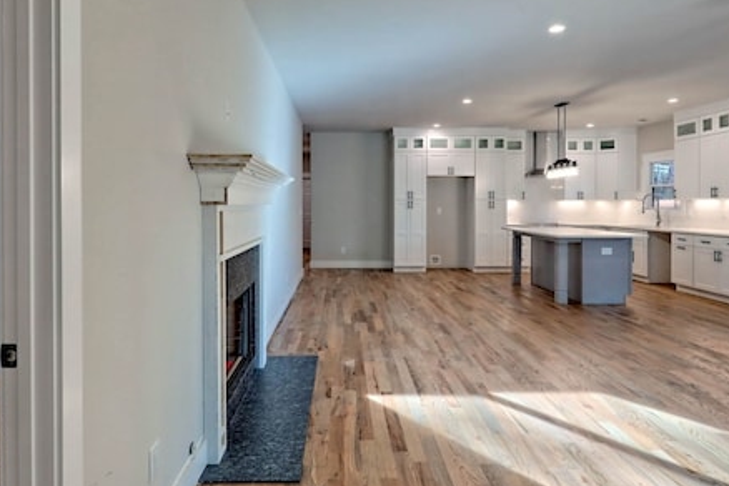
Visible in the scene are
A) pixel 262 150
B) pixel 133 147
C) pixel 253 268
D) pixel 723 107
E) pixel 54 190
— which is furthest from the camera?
pixel 723 107

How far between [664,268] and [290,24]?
7535mm

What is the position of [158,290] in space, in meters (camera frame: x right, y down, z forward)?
(-0.80, 0.18, 1.87)

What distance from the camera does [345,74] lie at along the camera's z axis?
213 inches

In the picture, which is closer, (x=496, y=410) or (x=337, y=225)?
(x=496, y=410)

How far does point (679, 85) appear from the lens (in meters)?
6.10

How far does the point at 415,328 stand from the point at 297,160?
3798mm

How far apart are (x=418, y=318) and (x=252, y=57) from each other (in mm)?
3408

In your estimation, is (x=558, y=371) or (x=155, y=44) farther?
(x=558, y=371)

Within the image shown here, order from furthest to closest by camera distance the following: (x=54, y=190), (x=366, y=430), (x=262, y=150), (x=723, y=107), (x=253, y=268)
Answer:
(x=723, y=107)
(x=262, y=150)
(x=253, y=268)
(x=366, y=430)
(x=54, y=190)

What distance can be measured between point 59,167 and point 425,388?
297 centimetres

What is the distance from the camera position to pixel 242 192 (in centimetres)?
275

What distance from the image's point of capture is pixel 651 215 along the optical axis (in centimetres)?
908

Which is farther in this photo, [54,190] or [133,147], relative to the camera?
[133,147]

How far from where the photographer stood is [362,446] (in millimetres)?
2721

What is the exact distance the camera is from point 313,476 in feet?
7.95

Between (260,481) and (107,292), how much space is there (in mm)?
1365

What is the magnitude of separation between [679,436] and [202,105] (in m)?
3.22

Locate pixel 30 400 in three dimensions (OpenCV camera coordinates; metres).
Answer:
(-0.82, 0.38, 1.18)

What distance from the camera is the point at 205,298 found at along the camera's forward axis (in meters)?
2.46

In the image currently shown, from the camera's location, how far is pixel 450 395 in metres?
3.47

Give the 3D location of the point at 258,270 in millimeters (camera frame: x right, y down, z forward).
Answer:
(-827, 204, 3758)

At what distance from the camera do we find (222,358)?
8.51 feet
